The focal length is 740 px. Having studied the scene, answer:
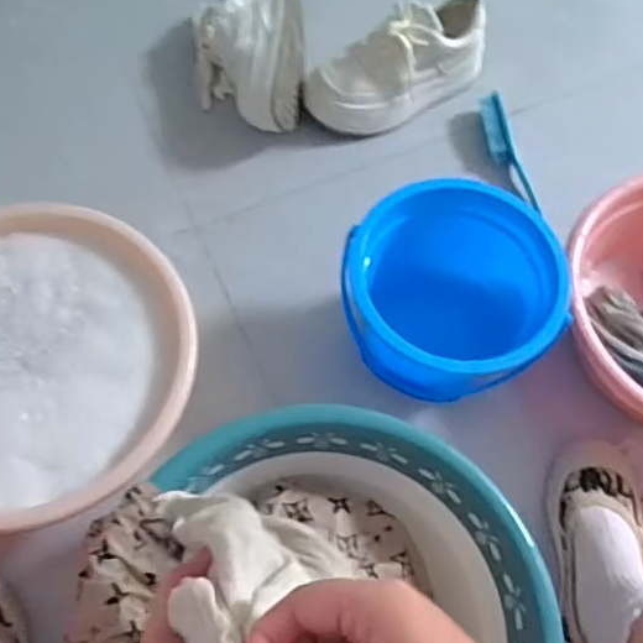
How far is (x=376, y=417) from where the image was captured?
2.166ft

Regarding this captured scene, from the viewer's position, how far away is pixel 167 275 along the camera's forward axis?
0.718 meters

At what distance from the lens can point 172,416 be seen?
681mm

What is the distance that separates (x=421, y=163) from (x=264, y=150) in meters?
0.195

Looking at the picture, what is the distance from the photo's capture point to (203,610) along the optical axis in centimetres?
33.4

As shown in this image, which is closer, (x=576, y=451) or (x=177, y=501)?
(x=177, y=501)

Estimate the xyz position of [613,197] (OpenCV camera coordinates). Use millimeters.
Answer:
(310, -131, 795)

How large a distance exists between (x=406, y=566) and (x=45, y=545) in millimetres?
331

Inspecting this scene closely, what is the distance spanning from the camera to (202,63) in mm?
946

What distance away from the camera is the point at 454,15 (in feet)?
2.939

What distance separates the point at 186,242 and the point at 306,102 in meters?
0.238

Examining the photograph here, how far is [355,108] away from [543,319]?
0.355 m

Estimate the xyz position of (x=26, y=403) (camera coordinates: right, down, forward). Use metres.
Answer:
(-0.277, 0.077, 0.683)

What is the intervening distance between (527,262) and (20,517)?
1.727 feet

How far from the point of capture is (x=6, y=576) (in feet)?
2.180

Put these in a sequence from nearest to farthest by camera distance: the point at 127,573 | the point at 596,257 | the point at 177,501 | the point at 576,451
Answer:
the point at 177,501, the point at 127,573, the point at 576,451, the point at 596,257

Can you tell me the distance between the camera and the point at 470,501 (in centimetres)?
63.0

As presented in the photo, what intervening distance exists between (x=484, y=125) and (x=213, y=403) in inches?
18.97

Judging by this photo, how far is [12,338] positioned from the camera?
709 mm

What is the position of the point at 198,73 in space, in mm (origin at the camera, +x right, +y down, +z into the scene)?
(-157, -316, 950)

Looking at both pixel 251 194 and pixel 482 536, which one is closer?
pixel 482 536

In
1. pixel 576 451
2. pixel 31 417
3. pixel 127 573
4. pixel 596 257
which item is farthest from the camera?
pixel 596 257

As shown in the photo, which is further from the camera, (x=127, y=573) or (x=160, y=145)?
(x=160, y=145)
